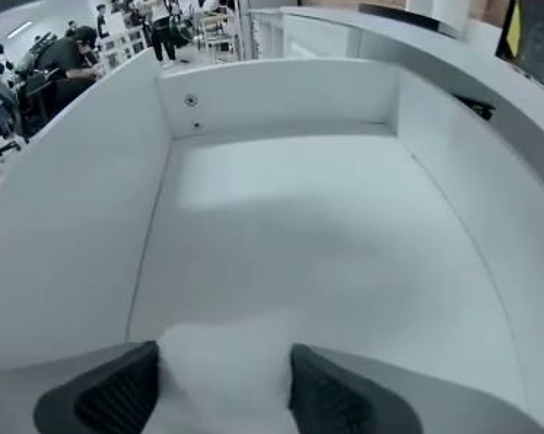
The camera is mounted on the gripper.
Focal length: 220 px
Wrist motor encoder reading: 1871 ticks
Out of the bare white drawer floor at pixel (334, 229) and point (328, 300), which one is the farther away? the bare white drawer floor at pixel (334, 229)
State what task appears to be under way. Possibly placing or moving a white object
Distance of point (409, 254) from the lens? around 16.6 centimetres
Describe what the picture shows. A gripper with two dark fingers and something white between them is over an open white compartment, with people and chairs in a bright room behind it.
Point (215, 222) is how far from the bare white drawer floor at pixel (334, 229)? around 9.6 centimetres
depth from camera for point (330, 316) around 13.4 centimetres
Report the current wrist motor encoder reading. The wrist motor encoder reads 1871 ticks.
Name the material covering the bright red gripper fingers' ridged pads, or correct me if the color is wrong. The gripper fingers are black, not red.
